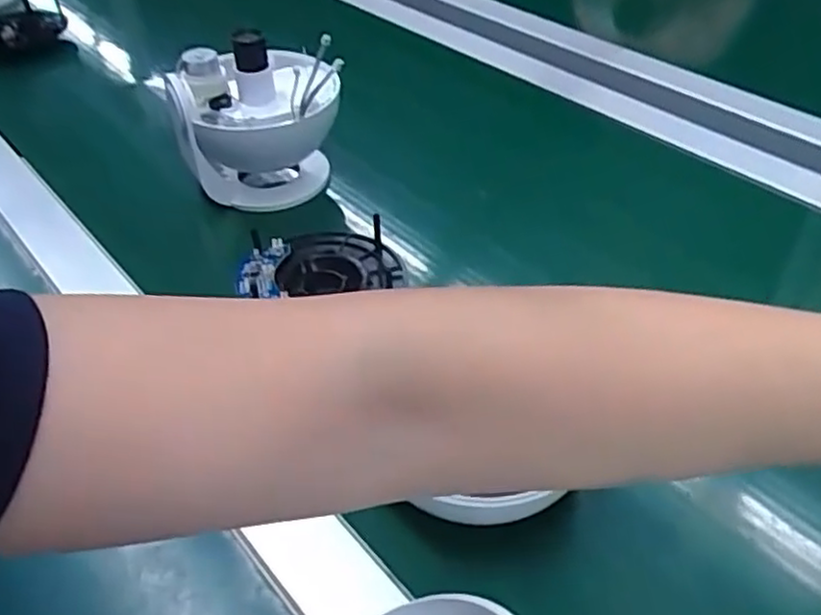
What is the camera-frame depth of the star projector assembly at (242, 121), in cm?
54.0
